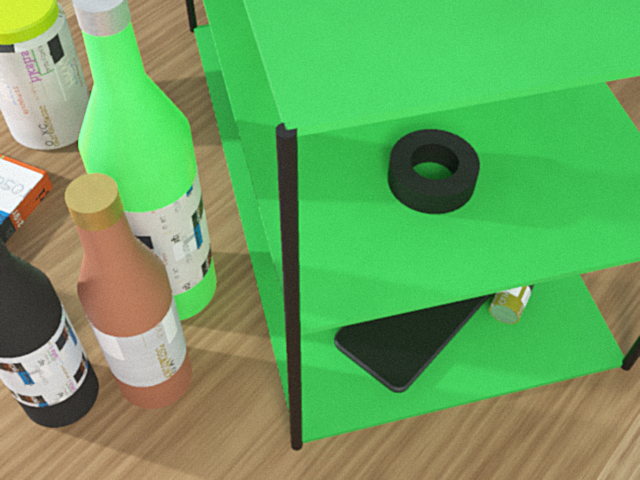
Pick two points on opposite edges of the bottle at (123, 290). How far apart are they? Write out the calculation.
Actual span ≈ 5.8 cm
Edges: (83, 308), (166, 272)
Span in pixels = √((166 − 83)² + (308 − 272)²) = 90 px
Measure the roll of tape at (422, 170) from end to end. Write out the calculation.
Actual span ≈ 5.9 cm
Edges: (388, 166), (477, 177)
Span in pixels = √((477 − 388)² + (177 − 166)²) = 90 px
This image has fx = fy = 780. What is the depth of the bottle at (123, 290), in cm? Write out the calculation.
Distance = focal length × actual span / span in pixels = 780 × 5.8 / 90 = 50.3 cm
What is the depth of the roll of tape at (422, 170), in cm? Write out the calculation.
Distance = focal length × actual span / span in pixels = 780 × 5.9 / 90 = 51.1 cm
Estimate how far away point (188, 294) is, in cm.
64.0
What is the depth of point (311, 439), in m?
0.599
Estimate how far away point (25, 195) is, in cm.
71.3
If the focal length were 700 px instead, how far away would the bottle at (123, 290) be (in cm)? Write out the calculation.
Distance = focal length × actual span / span in pixels = 700 × 5.8 / 90 = 45.1 cm
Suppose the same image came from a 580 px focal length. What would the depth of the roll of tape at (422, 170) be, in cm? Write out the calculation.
Distance = focal length × actual span / span in pixels = 580 × 5.9 / 90 = 38.0 cm
